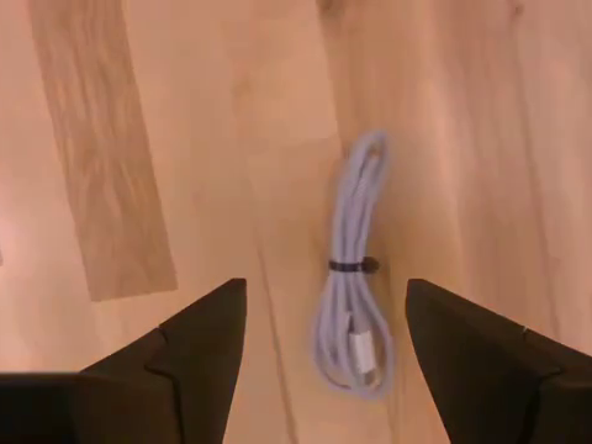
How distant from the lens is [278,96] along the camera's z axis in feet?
0.583

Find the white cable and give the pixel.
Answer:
(348,290)

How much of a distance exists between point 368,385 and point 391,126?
0.116 metres

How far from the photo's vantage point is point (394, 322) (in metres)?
0.180

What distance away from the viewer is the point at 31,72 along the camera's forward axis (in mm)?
190

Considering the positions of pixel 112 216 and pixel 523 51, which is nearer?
pixel 523 51

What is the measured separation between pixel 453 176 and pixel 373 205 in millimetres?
36

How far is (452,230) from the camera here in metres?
0.174

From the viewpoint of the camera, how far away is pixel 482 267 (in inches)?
6.84

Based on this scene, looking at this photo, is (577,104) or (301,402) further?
(301,402)

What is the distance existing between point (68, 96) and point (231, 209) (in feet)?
0.314

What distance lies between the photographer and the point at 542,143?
6.56 inches

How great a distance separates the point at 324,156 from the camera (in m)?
0.177

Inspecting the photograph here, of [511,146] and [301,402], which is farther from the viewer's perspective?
[301,402]

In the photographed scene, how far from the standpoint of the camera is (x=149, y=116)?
0.607 ft

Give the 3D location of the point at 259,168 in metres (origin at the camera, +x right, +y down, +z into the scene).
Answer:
(-0.017, -0.024, 0.181)

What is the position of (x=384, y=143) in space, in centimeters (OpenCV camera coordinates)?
(3.8, -3.4, 17.3)

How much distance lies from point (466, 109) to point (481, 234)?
5.4 cm
